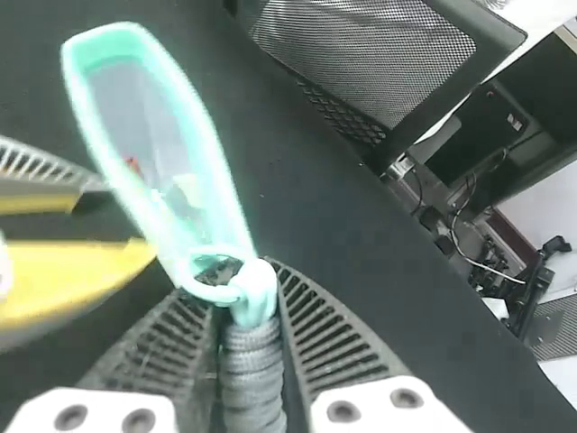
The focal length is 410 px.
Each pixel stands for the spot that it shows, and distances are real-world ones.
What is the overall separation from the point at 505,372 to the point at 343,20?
421mm

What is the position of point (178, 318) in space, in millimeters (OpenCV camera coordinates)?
(-28, 24, 98)

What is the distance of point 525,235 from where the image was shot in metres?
1.534

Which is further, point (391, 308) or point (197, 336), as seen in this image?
point (391, 308)

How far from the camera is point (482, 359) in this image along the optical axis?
398 mm

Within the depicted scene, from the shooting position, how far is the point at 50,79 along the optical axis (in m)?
0.351

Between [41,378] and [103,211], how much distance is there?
12.2 cm

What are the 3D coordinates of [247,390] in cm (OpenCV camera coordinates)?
(-1.2, 4.4, 10.3)

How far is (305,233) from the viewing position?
0.384 m

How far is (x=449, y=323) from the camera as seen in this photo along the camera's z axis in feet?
1.321

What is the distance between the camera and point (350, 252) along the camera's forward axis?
0.395 metres

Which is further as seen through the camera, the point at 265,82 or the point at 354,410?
the point at 265,82

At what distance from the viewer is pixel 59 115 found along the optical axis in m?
0.339

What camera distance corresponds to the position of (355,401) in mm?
75

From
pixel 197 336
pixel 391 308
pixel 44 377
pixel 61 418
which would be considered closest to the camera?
pixel 61 418

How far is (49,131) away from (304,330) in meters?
0.321

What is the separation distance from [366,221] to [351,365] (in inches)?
13.53

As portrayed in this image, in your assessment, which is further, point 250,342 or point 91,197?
point 91,197

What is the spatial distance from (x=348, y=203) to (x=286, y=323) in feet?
1.094

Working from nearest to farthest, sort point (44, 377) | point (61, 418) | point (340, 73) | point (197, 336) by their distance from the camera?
point (61, 418) → point (197, 336) → point (44, 377) → point (340, 73)

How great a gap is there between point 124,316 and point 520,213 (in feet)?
5.104

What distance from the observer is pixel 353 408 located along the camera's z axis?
74mm

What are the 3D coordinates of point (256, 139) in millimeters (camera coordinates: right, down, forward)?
(-38, -79, 414)
